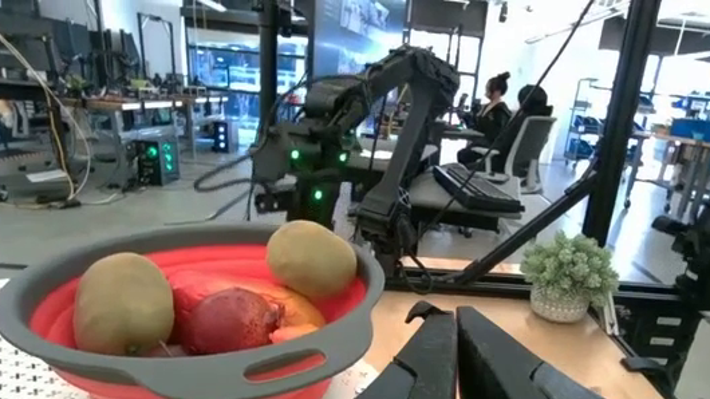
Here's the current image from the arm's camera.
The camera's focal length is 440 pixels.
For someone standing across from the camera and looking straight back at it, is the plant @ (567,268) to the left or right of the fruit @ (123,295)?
left
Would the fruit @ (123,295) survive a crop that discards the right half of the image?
yes
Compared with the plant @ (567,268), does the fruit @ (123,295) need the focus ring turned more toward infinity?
no
